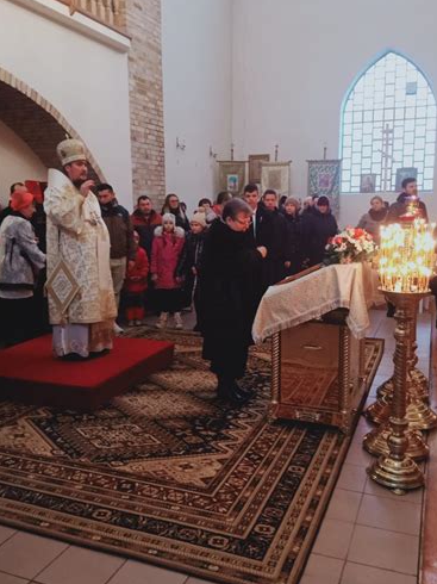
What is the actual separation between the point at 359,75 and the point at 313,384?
10.7 meters

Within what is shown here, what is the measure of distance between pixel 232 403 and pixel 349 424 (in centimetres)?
93

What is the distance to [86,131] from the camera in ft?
24.3

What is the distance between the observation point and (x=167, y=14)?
31.8ft

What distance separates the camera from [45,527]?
8.74 ft

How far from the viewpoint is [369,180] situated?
12.9m

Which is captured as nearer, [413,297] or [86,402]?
[413,297]

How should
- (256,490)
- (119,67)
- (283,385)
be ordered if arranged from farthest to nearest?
(119,67) > (283,385) > (256,490)

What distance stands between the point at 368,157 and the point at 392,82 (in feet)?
5.69

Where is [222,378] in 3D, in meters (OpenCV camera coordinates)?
(0.03, 0.66, 4.22)

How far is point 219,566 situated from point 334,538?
1.88ft

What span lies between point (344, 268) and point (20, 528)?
235 centimetres

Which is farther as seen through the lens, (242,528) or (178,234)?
(178,234)

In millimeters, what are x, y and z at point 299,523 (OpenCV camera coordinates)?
(393, 1123, 2679)

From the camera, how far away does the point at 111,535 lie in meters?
2.59

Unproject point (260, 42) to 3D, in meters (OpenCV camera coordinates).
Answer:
(1.01, -6.05, 13.03)

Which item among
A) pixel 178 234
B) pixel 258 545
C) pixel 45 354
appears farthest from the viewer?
pixel 178 234

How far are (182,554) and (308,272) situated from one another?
2282 mm

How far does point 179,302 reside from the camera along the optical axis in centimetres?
674

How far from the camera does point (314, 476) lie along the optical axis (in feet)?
10.3

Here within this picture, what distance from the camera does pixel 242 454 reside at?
340 centimetres

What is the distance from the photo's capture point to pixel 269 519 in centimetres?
273

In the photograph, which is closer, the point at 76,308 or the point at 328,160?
the point at 76,308
